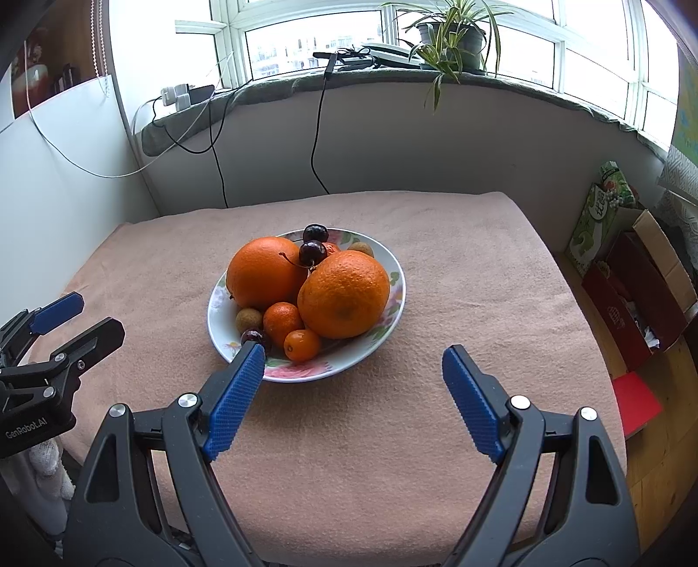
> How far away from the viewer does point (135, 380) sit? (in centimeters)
around 19.6 centimeters
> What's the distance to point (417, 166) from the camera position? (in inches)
around 19.8 inches
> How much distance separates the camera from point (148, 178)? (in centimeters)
around 53.5 centimeters
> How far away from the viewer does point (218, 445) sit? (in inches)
around 2.4 inches
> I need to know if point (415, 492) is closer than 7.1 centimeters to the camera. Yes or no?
no
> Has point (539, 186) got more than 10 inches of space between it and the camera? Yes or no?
yes
